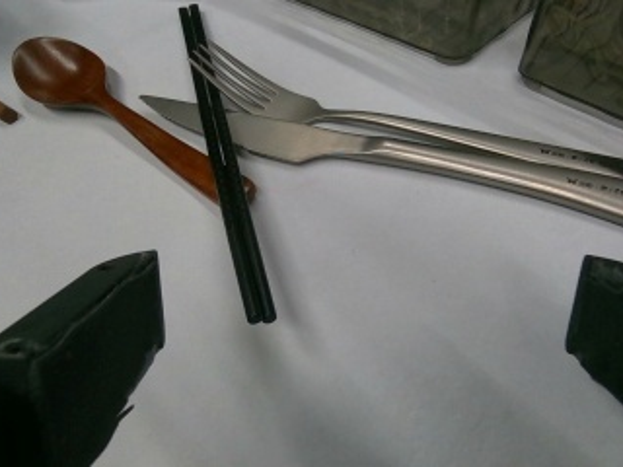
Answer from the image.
Q1. Distance of the surface at [493, 71] from the lens?
A1. Roughly 19.5 cm.

Q2. Which one is farther, camera-wise: the surface at [88, 287] or the surface at [460, 170]?
A2. The surface at [460, 170].

Q3. 7 cm: is the surface at [542, 242] farther than that from the camera?
A3. Yes.

Q4. From this vantage point, how far off is the surface at [20, 119]?
A4. Roughly 22.9 cm.

Q5. Estimate depth: the surface at [203, 201].
A5. Roughly 17.2 cm.

Q6. please estimate depth for the surface at [483, 102]
A6. Roughly 18.3 cm.

